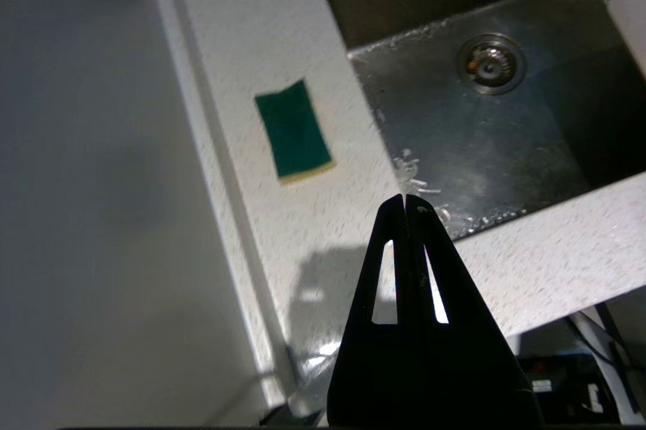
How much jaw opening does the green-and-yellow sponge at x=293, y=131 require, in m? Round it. The span of the green-and-yellow sponge at x=293, y=131 from edge to edge is 0.06 meters.
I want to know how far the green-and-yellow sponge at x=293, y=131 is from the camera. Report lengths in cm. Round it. The camera is separated from the green-and-yellow sponge at x=293, y=131 by 41 centimeters.
